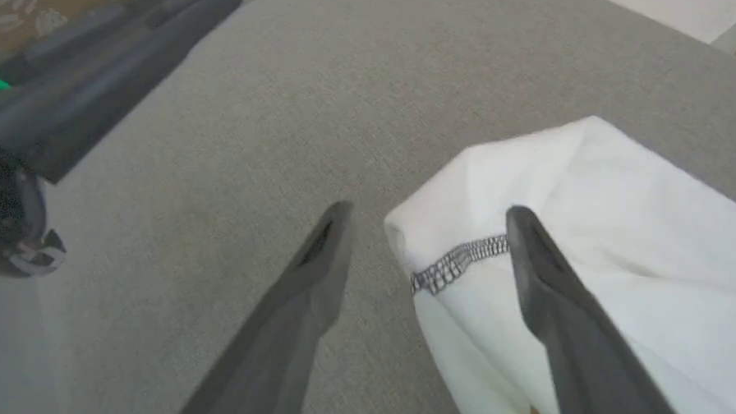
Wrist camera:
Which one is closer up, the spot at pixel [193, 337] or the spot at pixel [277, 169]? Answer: the spot at pixel [193, 337]
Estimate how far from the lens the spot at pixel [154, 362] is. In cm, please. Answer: 24.7 cm
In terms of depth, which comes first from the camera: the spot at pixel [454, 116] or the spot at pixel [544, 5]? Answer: the spot at pixel [454, 116]
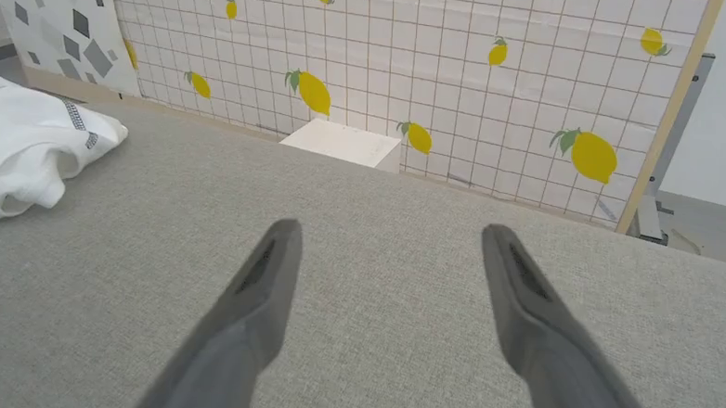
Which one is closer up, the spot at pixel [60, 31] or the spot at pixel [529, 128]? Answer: the spot at pixel [529, 128]
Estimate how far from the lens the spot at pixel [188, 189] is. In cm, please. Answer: 40.3 cm
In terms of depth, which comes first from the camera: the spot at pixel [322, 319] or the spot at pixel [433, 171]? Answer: the spot at pixel [322, 319]
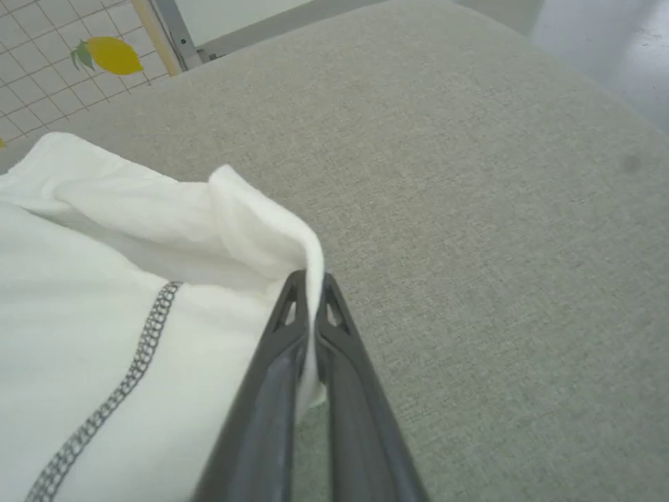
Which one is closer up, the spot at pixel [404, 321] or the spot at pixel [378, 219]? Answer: the spot at pixel [404, 321]
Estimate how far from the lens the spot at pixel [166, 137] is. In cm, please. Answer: 26.5 cm
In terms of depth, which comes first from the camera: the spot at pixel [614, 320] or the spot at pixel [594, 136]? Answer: the spot at pixel [614, 320]
